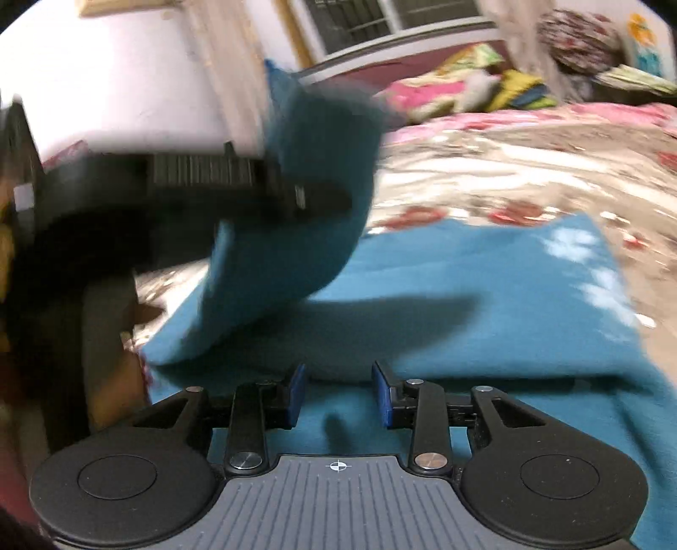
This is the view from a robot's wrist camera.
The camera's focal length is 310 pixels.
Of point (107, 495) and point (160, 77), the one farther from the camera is point (160, 77).
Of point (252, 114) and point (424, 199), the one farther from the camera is point (252, 114).
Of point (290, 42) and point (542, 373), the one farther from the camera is point (290, 42).
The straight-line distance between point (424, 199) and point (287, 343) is 0.297 m.
